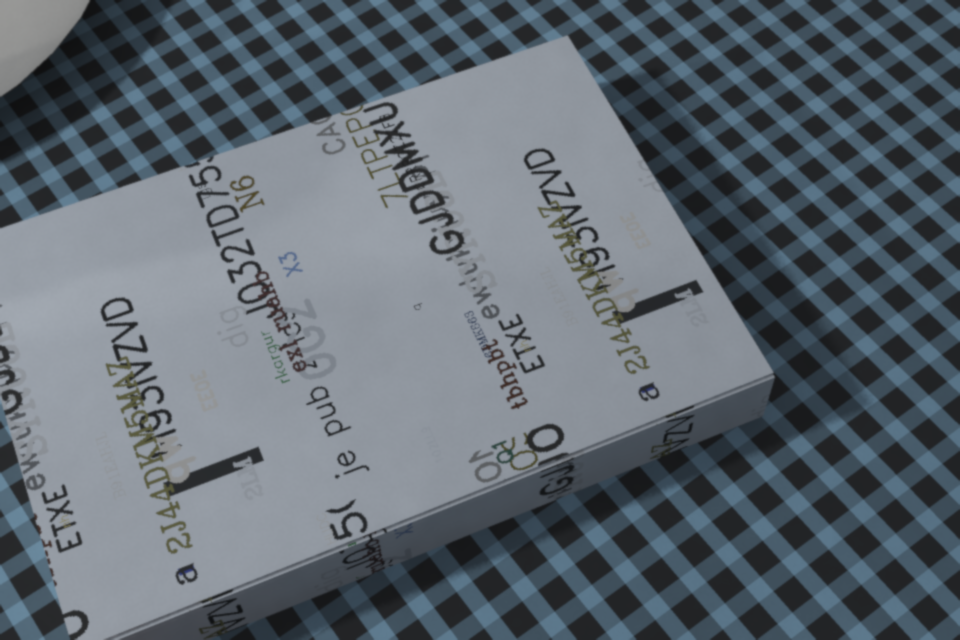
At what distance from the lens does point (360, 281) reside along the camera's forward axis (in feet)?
1.34

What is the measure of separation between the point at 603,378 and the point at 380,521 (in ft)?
0.23

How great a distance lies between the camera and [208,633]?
376mm

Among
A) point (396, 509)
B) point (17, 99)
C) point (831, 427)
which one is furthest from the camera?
point (17, 99)

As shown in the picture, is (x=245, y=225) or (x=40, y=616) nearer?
(x=40, y=616)

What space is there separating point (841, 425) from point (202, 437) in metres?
0.17

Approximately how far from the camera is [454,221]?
0.42m

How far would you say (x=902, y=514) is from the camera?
1.290 feet

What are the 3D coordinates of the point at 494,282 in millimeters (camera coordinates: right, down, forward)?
(4, -10, 407)

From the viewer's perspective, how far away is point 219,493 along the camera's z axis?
0.38m

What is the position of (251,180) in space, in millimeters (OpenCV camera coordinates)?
(-66, -40, 427)

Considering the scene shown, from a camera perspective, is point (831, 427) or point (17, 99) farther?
point (17, 99)

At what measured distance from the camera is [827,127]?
461 mm

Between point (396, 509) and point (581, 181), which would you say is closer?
point (396, 509)

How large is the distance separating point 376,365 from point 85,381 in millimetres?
78

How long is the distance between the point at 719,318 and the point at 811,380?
0.04 meters

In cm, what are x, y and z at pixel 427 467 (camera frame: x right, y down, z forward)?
(-1.3, 3.8, 37.8)

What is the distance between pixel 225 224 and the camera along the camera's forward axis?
41.9 cm

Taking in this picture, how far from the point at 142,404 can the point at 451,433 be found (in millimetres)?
82

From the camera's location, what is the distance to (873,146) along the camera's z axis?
45.7 centimetres

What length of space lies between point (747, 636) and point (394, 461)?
0.10 meters

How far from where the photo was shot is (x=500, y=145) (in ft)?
1.42

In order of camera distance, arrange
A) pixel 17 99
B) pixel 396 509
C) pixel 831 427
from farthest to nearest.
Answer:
pixel 17 99, pixel 831 427, pixel 396 509
